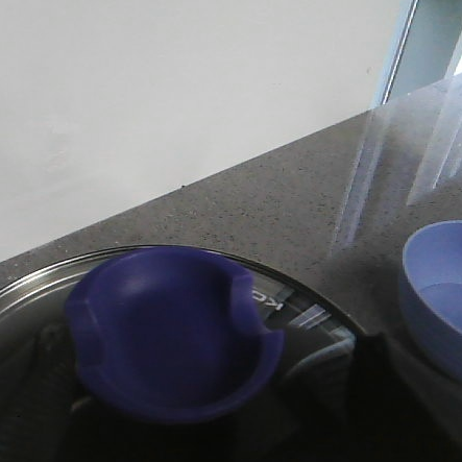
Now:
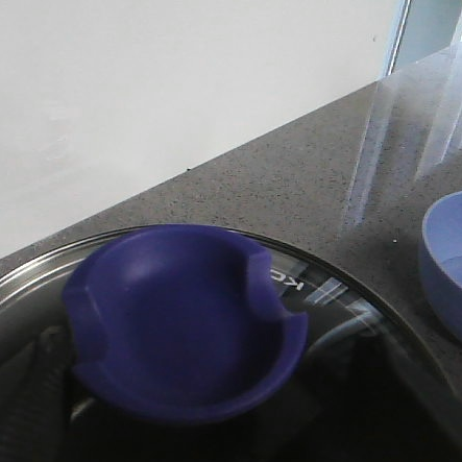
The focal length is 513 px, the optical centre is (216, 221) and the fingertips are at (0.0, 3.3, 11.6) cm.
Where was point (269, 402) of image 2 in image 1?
[246, 409]
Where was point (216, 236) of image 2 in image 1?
[204, 259]
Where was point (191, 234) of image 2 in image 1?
[182, 256]
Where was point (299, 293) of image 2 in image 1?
[283, 316]
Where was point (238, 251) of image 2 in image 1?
[223, 273]
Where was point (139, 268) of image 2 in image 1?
[134, 285]
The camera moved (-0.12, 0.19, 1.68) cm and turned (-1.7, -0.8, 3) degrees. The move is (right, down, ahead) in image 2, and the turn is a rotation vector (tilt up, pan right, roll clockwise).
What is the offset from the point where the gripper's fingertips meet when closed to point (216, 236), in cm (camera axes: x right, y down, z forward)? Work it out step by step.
In image 1: (204, 259)
Lens distortion: small
Corrected for the turn = (204, 259) rotated by (1.7, 0.8, -3) degrees = (213, 244)
Disparity in y = 244 - 236 = 8 px, too small to triangulate
Depth: about 14.2 cm
Right of the camera = (x - centre x) * depth / focal length = (216 - 216) * 14.2 / 513 = 0.0 cm
Down from the camera = (y - centre y) * depth / focal length = (236 - 221) * 14.2 / 513 = 0.4 cm
From the fingertips = (right, down, depth) - fingertips = (0.0, 0.4, 14.2) - (0.0, 3.3, 11.6) = (0.0, -2.9, 2.6) cm
Would closing now pinch that exact spot? no
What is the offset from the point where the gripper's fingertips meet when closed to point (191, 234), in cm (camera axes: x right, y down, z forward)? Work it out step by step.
In image 1: (182, 256)
Lens distortion: small
Corrected for the turn = (182, 256) rotated by (1.7, 0.8, -3) degrees = (191, 242)
Disparity in y = 242 - 234 = 8 px, too small to triangulate
Depth: about 14.3 cm
Right of the camera = (x - centre x) * depth / focal length = (191 - 216) * 14.3 / 513 = -0.7 cm
Down from the camera = (y - centre y) * depth / focal length = (234 - 221) * 14.3 / 513 = 0.4 cm
From the fingertips = (right, down, depth) - fingertips = (-0.7, 0.4, 14.3) - (0.0, 3.3, 11.6) = (-0.7, -2.9, 2.7) cm
Would closing now pinch that exact spot? no
